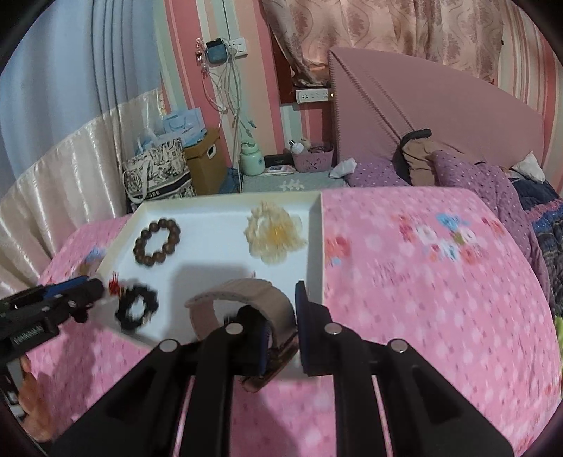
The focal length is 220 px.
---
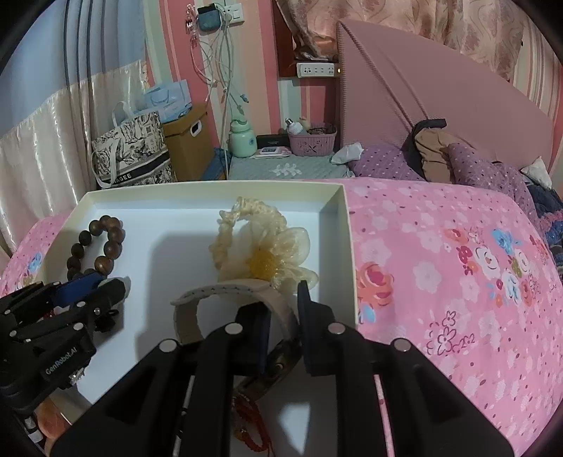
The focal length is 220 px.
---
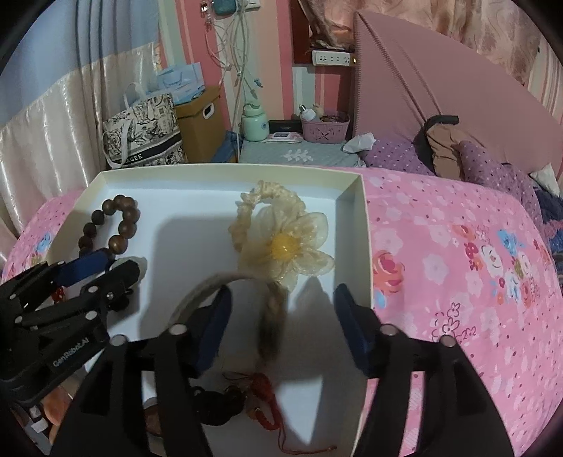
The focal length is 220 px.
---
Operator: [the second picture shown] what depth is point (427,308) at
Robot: 12.0 cm.
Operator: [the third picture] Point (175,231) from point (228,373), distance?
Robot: 13.3 cm.
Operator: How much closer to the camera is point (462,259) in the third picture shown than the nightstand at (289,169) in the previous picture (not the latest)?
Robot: 64.1 cm.
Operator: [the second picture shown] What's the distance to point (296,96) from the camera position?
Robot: 76.5 cm.
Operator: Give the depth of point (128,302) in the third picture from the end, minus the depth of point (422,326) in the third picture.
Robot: 10.2 cm.
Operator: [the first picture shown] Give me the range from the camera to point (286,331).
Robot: 9.1 cm.
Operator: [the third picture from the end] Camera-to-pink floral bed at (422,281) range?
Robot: 20.4 cm.
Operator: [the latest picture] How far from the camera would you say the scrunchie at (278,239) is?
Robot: 14.6 cm.
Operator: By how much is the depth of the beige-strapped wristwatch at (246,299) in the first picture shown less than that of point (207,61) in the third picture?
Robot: 55.5 cm.
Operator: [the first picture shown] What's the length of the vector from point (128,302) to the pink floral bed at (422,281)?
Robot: 36.0 cm.
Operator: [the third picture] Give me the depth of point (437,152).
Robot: 61.0 cm.
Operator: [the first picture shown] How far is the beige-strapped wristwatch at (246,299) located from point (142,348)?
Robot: 21.2 cm.
